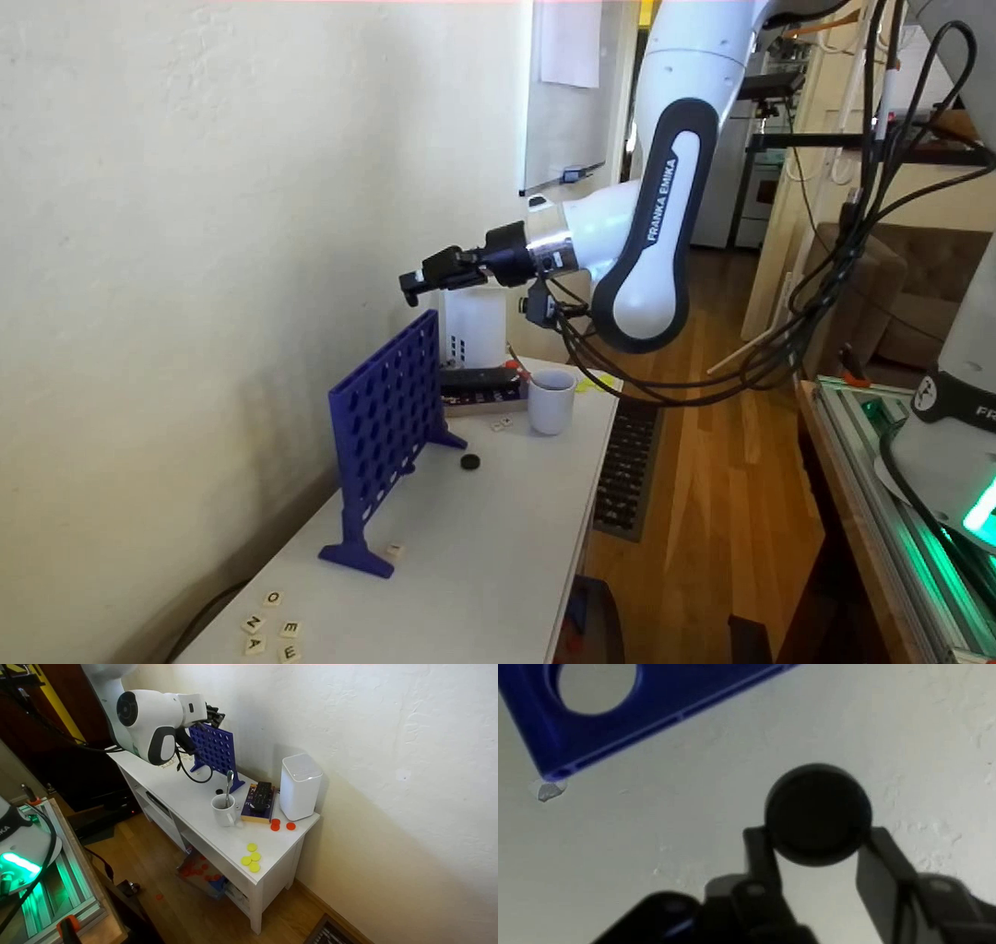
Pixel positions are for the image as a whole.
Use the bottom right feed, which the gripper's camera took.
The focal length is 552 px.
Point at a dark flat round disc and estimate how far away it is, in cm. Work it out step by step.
Location: (817, 813)
Edge pixels: (764, 815), (871, 815)
Apparent size = 871 - 764 = 107 px
Actual size: about 3.2 cm
Distance from the camera = focal length * actual size / apparent size = 552 * 3.2 / 107 = 16.5 cm
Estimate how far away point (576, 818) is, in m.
0.306
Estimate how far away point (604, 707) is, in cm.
31.3
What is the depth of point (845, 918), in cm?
31.6
